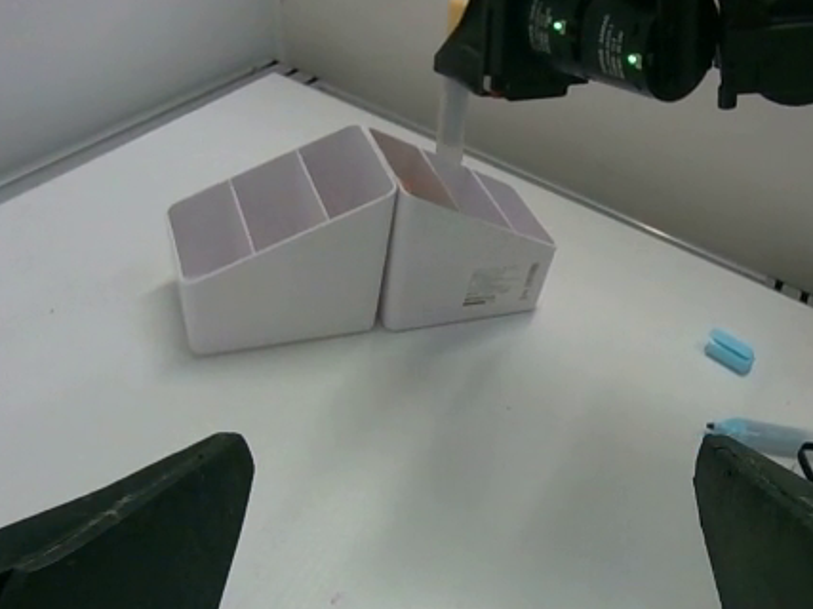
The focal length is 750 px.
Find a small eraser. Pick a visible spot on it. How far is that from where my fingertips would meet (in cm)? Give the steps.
Where the fingertips would meet: pixel (469, 449), depth ≈ 14.9 cm
Small eraser: pixel (732, 353), depth ≈ 65.6 cm
Ahead = object depth - fingertip depth = 65.6 - 14.9 = 50.7 cm
Right of the fingertips ≈ 21.2 cm
Down from the fingertips ≈ -2.9 cm
Total distance = √(ahead² + right² + down²) = √(50.7² + 21.2² + (-2.9)²) = 55.0 cm
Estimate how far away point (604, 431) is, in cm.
57.7
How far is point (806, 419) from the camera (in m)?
0.637
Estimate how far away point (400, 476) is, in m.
0.506
